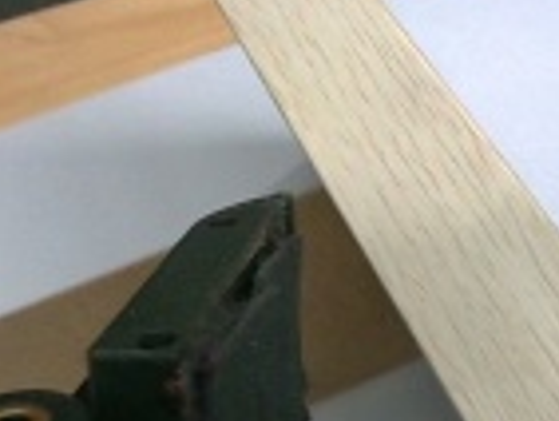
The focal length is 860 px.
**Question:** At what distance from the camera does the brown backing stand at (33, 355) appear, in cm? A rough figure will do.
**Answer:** 28 centimetres

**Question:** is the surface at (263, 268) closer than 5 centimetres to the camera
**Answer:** No

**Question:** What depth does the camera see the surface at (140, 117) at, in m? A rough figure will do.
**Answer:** 0.39 metres

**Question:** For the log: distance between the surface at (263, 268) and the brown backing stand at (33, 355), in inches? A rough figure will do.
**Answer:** 8 inches

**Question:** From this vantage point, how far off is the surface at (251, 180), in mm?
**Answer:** 363 millimetres

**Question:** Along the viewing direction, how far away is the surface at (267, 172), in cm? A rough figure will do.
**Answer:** 37 centimetres

